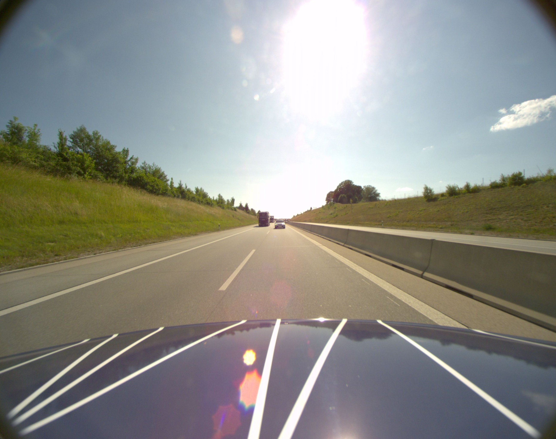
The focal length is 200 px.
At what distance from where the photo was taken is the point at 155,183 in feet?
106

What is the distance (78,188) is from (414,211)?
45511mm

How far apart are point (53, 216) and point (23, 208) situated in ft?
4.18

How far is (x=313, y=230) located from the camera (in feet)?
69.9

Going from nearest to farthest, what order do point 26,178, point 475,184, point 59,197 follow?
point 26,178 → point 59,197 → point 475,184

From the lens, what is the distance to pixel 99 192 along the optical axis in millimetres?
19271

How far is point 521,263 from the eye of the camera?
7.22 m

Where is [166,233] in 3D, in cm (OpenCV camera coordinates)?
(-1107, 112, 1922)

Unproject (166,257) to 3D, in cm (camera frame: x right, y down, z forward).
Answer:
(-546, 174, 952)

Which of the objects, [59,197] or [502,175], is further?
[502,175]

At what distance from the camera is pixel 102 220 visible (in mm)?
15040

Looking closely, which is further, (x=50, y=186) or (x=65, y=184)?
(x=65, y=184)

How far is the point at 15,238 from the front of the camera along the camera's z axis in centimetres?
913

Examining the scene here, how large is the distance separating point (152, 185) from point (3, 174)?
19104 millimetres

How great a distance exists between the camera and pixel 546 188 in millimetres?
20225

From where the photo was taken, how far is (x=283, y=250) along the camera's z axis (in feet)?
34.0

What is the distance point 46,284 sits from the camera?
5.75 m

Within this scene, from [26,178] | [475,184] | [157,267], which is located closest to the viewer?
[157,267]

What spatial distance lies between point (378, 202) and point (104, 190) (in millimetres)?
62780

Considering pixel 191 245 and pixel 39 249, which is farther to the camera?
pixel 191 245

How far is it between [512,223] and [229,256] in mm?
24735

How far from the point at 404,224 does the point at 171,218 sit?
33696mm

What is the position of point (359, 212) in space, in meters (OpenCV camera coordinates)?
(25.32, -3.03, 61.76)
